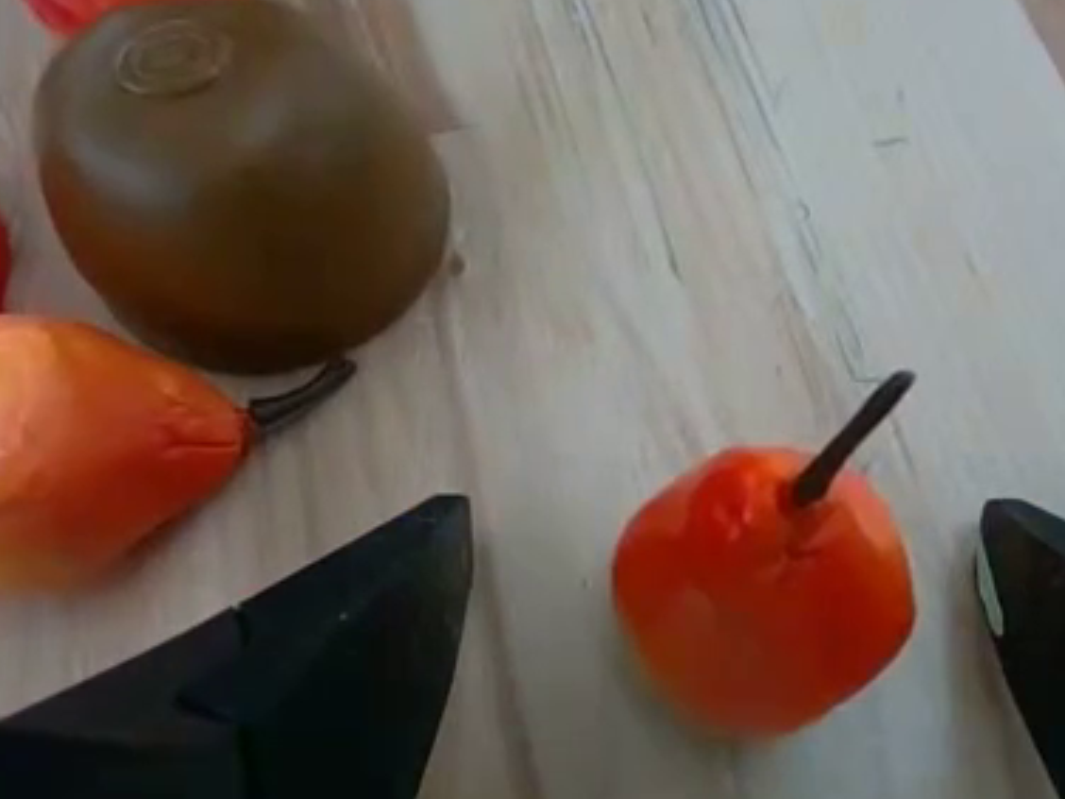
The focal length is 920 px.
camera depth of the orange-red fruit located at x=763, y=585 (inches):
3
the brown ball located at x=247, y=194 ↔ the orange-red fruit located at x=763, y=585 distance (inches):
3
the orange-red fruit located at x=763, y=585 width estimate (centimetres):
3
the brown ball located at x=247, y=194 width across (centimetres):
4
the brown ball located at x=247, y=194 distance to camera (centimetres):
11
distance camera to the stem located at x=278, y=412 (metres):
0.12
